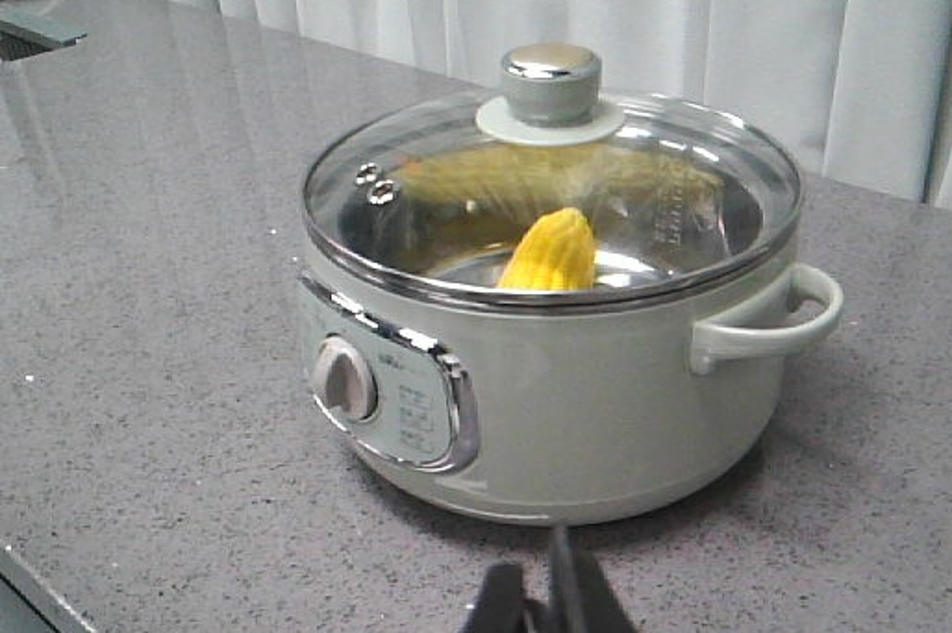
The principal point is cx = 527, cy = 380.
Determine the vector, in m, from the camera's origin to the round knob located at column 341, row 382, with components along x right, y down, z forward.
=> (-0.082, 0.001, 0.404)
Express the location of the corn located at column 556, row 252 relative to the camera as a 3D vector in m, with the axes being x right, y down, z forward.
=> (0.015, -0.067, 0.475)
